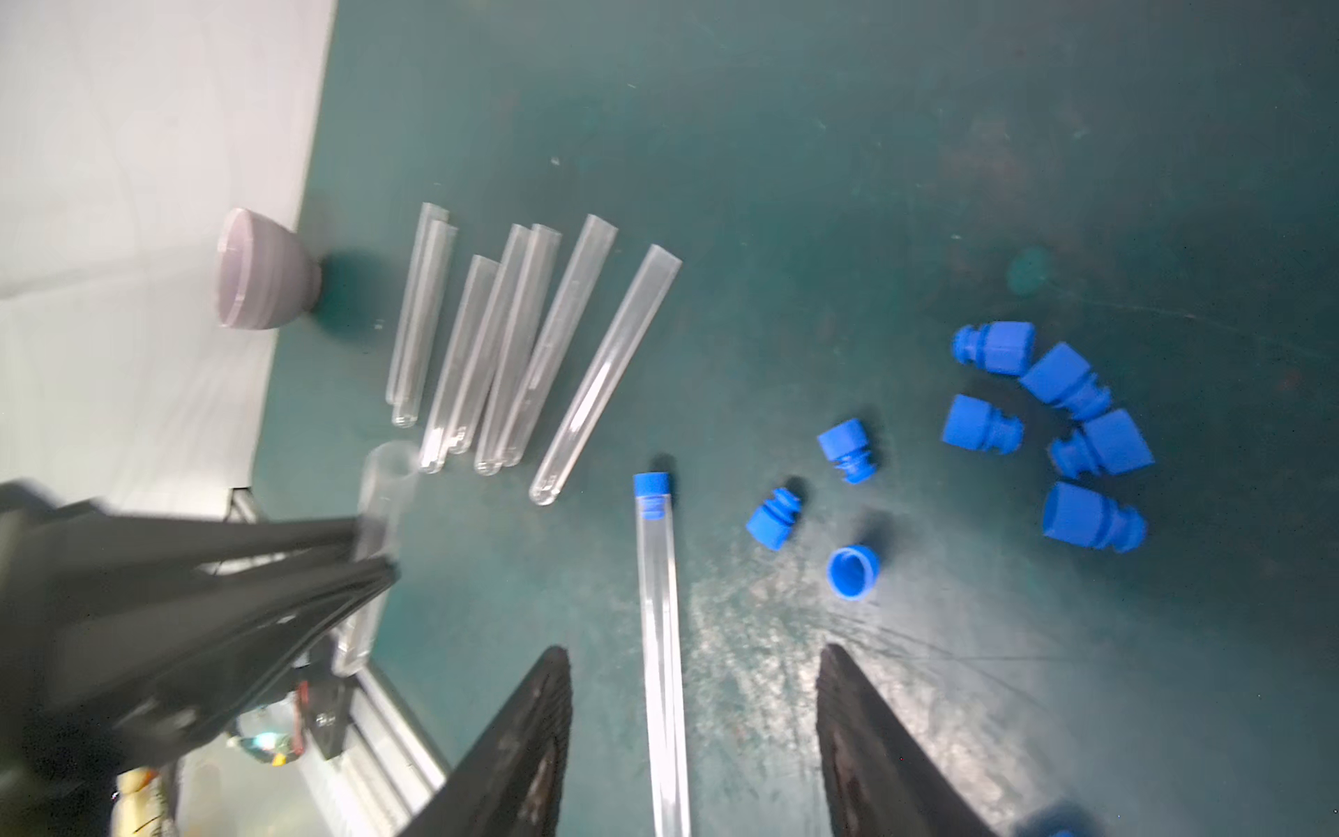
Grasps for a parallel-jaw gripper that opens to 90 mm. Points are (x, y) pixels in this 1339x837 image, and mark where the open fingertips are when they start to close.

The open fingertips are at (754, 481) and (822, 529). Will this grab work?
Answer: Yes

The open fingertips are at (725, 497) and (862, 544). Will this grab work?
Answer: No

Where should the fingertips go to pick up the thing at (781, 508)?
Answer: [[762, 566], [801, 463]]

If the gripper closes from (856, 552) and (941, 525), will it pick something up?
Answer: No

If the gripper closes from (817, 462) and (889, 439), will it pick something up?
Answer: Yes

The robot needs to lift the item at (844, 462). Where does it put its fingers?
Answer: [[812, 476], [900, 430]]

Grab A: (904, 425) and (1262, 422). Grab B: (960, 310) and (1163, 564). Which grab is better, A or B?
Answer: B

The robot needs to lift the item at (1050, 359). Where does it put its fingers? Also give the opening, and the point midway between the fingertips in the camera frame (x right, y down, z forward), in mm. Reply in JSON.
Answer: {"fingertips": [[992, 297], [1129, 575]], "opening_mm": 88, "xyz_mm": [117, 5, 149]}

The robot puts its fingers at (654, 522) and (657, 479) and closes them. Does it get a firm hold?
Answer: No

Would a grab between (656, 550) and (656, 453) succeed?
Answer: Yes

